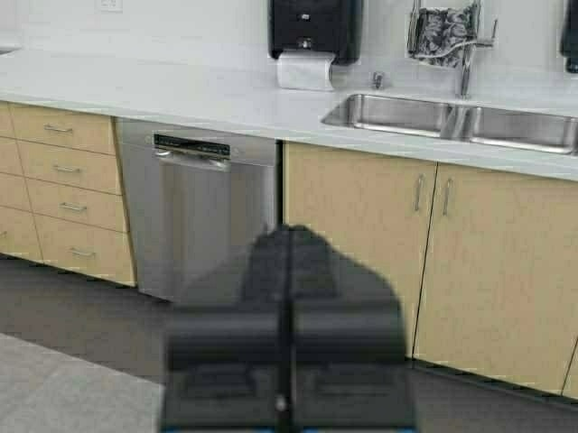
[request] Assess if pixel [58, 341] is at a larger distance from the camera than pixel [314, 133]. Return a boolean.
[reply] True
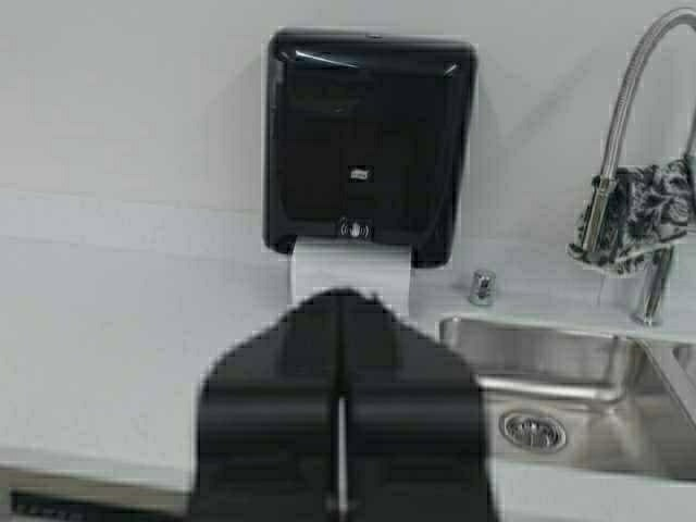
[request] Assess if pixel [584, 485] is at a larger distance from the camera than pixel [499, 69]. Return a boolean.
[reply] False
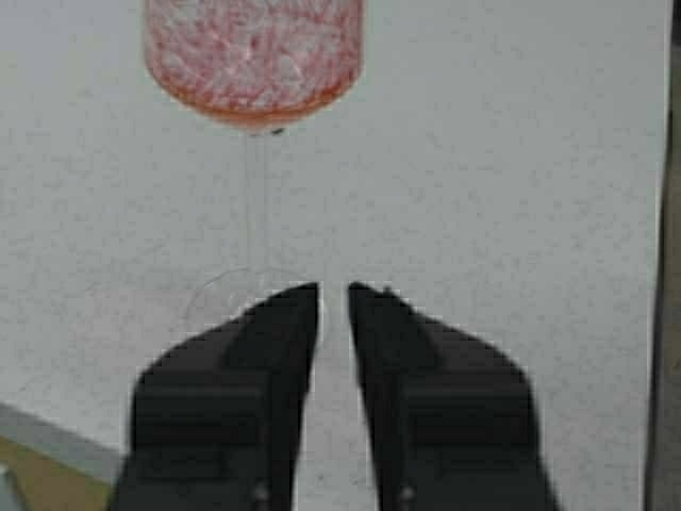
[request] Assess if pixel [87, 56] is at a larger distance from the camera than pixel [517, 145]. Return a boolean.
[reply] True
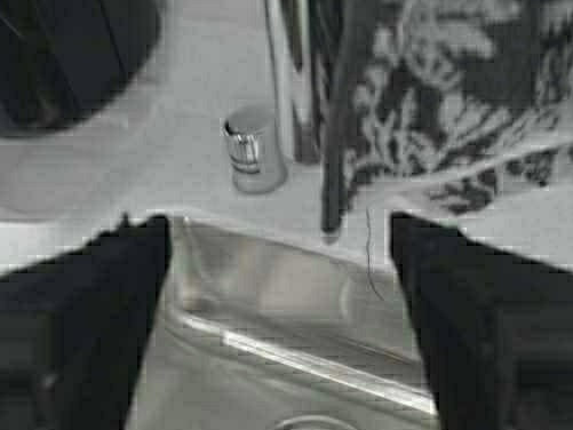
[request] Assess if pixel [348, 327] is at a larger distance from the camera than pixel [264, 424]. Return a boolean.
[reply] False
